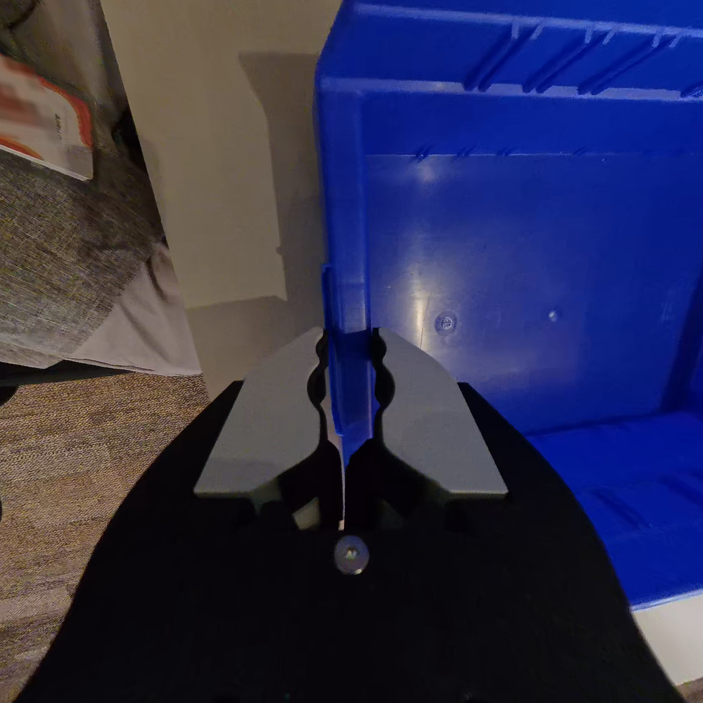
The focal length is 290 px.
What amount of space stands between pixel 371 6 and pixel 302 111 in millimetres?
79

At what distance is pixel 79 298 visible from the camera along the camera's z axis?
254 millimetres

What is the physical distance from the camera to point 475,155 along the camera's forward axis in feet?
0.51

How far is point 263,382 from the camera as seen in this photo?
0.09m

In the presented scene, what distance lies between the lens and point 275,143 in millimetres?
144

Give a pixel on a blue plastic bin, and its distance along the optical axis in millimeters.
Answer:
[532, 247], 173 millimeters

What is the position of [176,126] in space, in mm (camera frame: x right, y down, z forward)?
(-80, -103, 136)

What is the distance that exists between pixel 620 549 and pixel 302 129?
0.25 m

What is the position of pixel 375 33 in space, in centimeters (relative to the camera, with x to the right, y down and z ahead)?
(0.6, -8.7, 8.1)

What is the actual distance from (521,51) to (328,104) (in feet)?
0.20

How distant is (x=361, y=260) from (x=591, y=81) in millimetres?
107

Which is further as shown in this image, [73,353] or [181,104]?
[73,353]

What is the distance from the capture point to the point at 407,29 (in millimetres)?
81

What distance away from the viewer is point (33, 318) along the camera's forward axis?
0.25 metres

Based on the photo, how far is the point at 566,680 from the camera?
3.8cm

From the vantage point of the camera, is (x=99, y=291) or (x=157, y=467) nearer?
(x=157, y=467)

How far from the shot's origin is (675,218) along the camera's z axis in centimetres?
18.0

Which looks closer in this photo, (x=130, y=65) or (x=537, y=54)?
(x=537, y=54)
